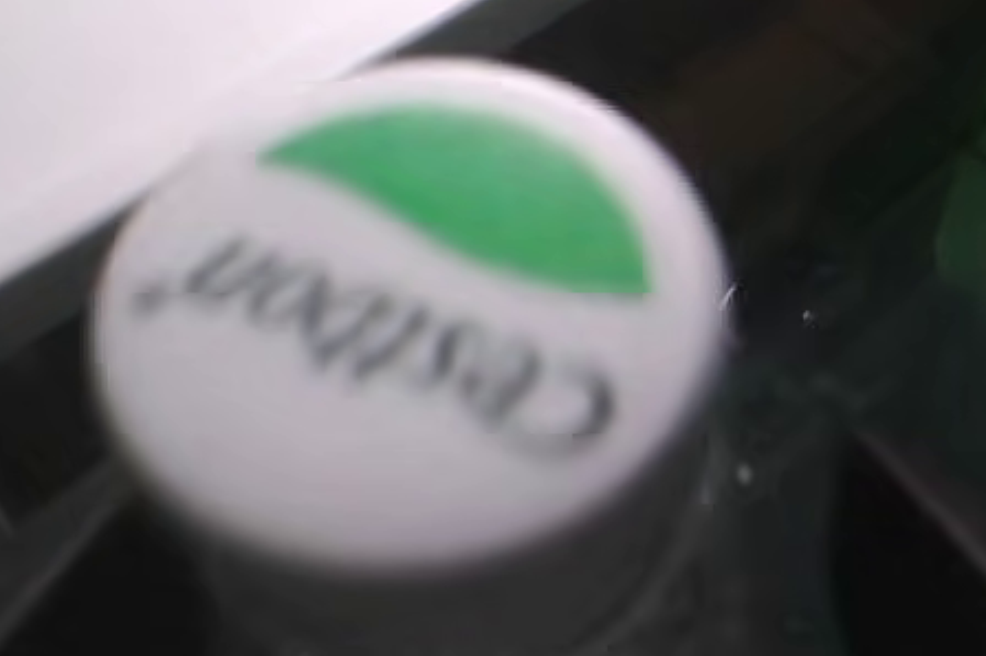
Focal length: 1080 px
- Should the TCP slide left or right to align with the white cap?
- Left.
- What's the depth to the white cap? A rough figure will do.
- Approximately 76 mm.
